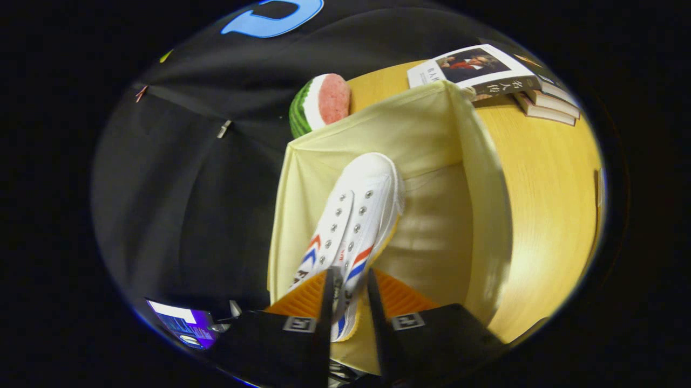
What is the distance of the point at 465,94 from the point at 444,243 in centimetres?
27.6

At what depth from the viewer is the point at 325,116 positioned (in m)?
0.33

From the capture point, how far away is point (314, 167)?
222mm

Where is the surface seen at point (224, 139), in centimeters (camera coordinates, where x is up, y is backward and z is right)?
(37.6, -71.5, -67.2)

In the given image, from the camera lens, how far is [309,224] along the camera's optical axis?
212 millimetres

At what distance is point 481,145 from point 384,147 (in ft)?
0.36

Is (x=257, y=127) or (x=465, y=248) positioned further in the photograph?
(x=257, y=127)

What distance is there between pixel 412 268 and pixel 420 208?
4.27 inches

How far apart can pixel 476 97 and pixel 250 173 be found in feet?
3.25

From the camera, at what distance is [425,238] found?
243 millimetres

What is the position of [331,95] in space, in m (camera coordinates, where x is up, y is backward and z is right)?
(0.282, -0.340, -0.044)

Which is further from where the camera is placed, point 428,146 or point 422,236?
point 422,236

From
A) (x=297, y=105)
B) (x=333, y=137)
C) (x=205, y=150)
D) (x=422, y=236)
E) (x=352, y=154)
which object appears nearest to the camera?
(x=333, y=137)

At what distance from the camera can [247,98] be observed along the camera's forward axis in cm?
59.9

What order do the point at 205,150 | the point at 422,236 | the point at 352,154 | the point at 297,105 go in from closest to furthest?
the point at 352,154
the point at 422,236
the point at 297,105
the point at 205,150

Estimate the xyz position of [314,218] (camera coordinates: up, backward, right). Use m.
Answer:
(-0.025, -0.221, -0.045)

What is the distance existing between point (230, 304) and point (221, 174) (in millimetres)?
831

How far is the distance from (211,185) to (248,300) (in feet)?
2.48

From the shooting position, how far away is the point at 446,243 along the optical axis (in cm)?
22.1

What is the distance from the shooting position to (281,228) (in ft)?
0.61

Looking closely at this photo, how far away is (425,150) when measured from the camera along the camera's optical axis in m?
0.18

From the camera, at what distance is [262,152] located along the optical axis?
87.6 cm
